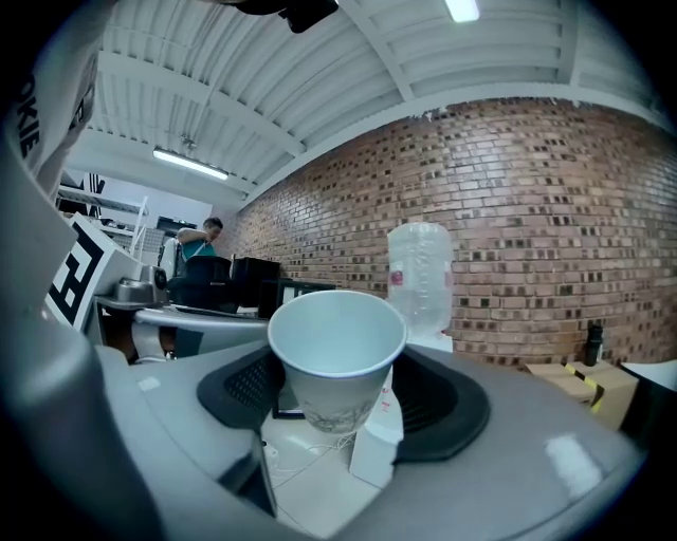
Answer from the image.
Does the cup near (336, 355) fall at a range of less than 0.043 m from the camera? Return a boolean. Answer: False
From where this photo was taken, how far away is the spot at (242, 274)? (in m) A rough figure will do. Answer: 1.35 m.
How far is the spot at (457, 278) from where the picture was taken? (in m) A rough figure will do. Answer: 0.72 m.
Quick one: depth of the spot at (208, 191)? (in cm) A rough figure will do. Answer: 234 cm.
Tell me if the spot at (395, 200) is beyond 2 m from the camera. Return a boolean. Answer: False
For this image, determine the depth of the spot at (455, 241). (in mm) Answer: 739 mm.
